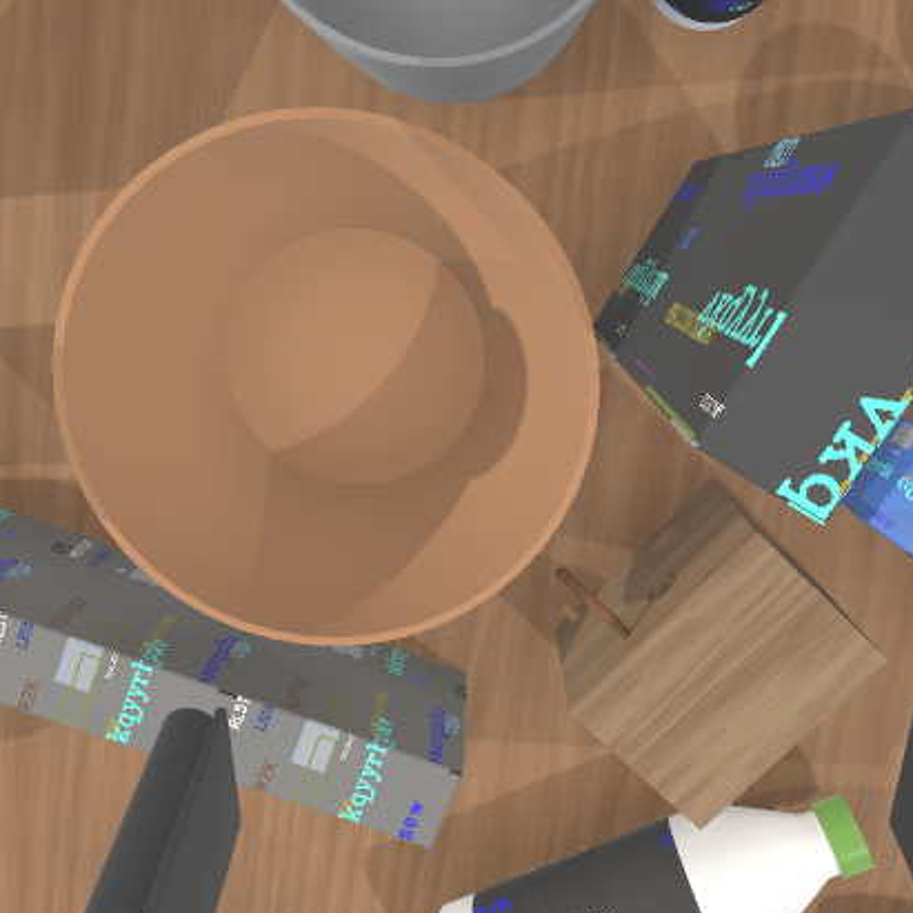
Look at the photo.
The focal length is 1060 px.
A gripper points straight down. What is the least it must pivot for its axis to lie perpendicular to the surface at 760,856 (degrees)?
51
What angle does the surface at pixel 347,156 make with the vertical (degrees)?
23
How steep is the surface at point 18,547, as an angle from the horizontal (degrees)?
90
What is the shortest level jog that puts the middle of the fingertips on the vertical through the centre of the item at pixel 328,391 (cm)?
6.1
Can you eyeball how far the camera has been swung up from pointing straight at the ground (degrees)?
13
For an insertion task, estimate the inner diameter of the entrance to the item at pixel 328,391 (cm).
16.7
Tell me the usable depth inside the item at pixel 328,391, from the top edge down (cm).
7.5
